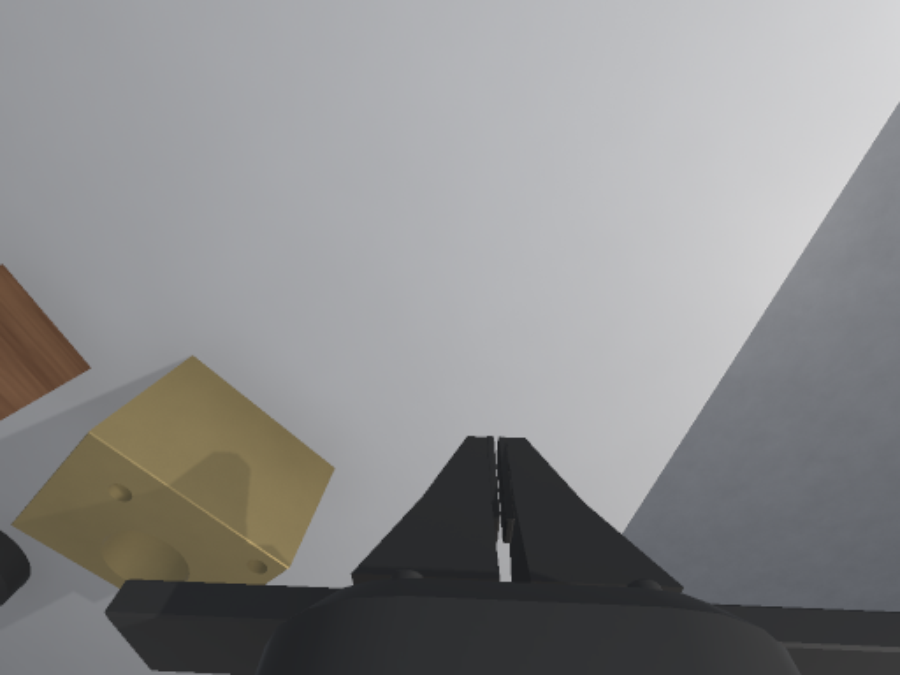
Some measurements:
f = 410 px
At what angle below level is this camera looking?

Roughly 64 deg

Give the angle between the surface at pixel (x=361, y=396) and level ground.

Roughly 0 deg

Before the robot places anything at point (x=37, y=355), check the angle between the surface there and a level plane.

Roughly 90 deg

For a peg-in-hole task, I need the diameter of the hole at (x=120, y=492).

Roughly 1 cm

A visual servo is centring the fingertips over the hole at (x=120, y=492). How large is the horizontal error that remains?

Roughly 17 cm

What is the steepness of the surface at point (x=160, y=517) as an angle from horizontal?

Roughly 0 deg

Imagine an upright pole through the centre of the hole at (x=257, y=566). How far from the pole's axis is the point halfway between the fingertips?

Roughly 15 cm

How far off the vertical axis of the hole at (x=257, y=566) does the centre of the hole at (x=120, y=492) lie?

Roughly 7 cm

